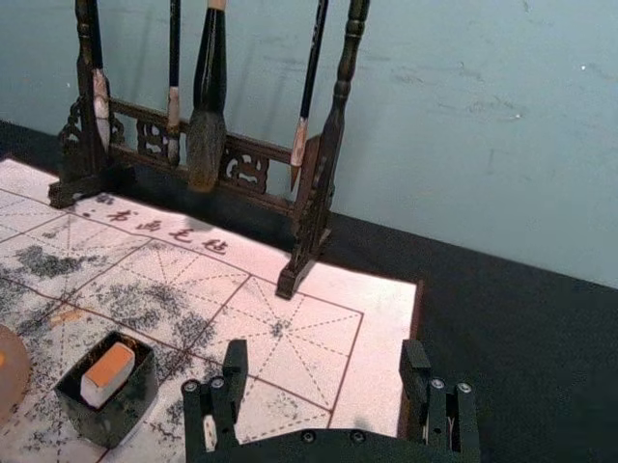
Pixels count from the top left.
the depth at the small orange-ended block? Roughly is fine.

about 7 inches

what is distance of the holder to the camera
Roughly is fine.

about 7 inches

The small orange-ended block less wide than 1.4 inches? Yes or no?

yes

